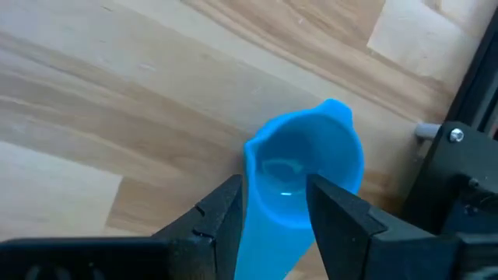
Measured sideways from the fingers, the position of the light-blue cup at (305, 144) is 22 mm to the right.
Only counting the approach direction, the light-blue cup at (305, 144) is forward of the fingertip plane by 52 mm.
